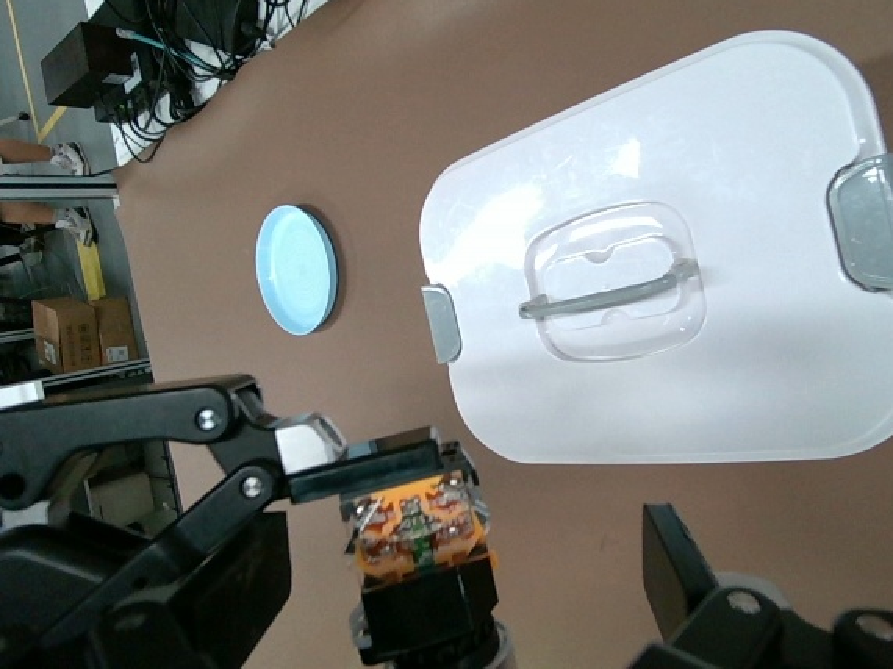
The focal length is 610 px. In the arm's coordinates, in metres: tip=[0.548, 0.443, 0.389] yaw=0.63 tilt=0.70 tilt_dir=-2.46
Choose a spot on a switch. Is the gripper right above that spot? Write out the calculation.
Switch: at (419, 522)
Where the gripper would land: (464, 516)
Error right in the picture ≈ -0.008 m
Error up in the picture ≈ -0.001 m
Picture right, in the arm's axes = (cos(yaw), sin(yaw)) = (cos(0.63), sin(0.63)) = (0.808, 0.589)
Picture up, in the arm's axes = (-sin(yaw), cos(yaw)) = (-0.589, 0.808)
Move = error right × picture right + error up × picture up = -0.008 × (0.808, 0.589) + (-0.001) × (-0.589, 0.808) = (-0.006, -0.006) m
New position = tip + move = (0.548, 0.443) + (-0.006, -0.006) = (0.542, 0.437) m
Length of the move = √((-0.006)² + (-0.006)²) = 0.008 m
Lined up (within 0.02 m)? 0.008 < 0.02, so yes
